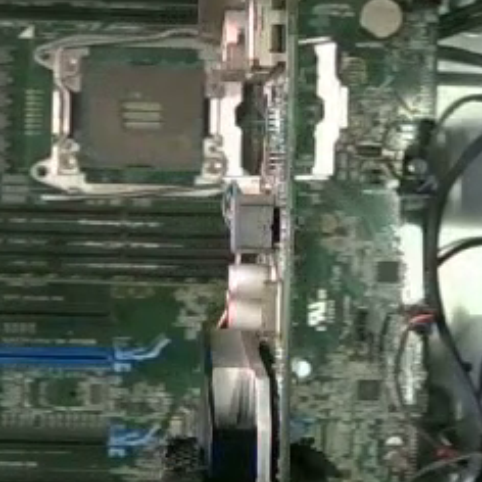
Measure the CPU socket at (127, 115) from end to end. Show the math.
Physical size ≈ 8.6 cm
Edge pixels: (52, 115), (233, 115)
Apparent size = 233 - 52 = 181 px
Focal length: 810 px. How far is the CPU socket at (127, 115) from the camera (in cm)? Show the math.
Depth = focal length * physical size / apparent size = 810 * 8.6 / 181 = 38.5 cm
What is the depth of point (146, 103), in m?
0.385
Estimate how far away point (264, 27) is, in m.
0.146
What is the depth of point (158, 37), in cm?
38.1
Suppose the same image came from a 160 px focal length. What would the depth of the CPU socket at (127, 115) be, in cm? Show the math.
Depth = focal length * physical size / apparent size = 160 * 8.6 / 181 = 7.6 cm
